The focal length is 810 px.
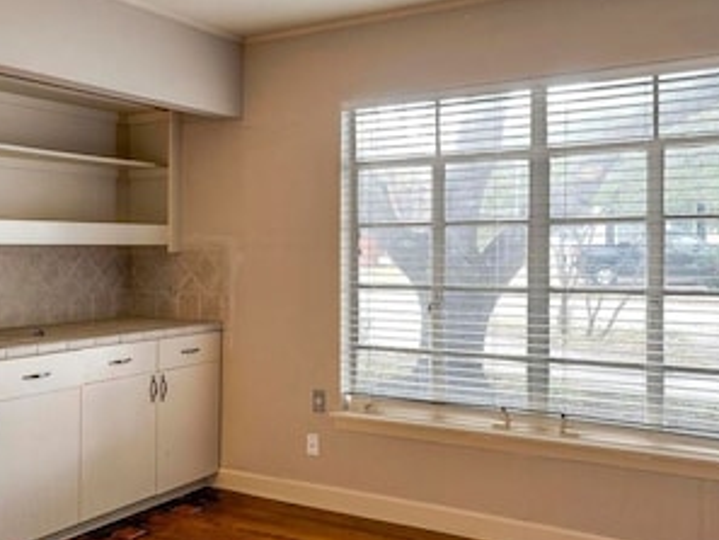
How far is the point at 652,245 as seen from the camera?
3.55 metres

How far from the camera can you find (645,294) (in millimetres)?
3563

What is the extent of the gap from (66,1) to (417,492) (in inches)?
111

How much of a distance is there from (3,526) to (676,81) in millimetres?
3357

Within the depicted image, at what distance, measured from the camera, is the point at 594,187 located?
3.65m

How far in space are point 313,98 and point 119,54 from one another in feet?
3.54

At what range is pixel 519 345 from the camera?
3825 millimetres

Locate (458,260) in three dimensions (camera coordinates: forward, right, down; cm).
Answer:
(395, 46, -5)

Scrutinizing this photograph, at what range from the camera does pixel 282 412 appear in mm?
4382

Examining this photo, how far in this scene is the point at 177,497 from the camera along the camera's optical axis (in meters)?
4.36

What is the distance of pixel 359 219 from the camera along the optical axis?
4.20m

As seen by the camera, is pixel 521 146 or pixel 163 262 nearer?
pixel 521 146

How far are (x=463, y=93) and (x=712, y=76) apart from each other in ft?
3.45

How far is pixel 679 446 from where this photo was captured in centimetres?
354

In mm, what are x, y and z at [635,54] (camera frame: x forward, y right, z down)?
(3525, 1152, -919)

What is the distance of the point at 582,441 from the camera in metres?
3.68

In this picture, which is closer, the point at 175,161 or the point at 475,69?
the point at 475,69

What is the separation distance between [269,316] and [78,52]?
1.73m

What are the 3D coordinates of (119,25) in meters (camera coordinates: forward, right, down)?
(3.60, -1.12, -1.14)

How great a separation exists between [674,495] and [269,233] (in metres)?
2.25

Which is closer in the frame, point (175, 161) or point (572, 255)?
point (572, 255)
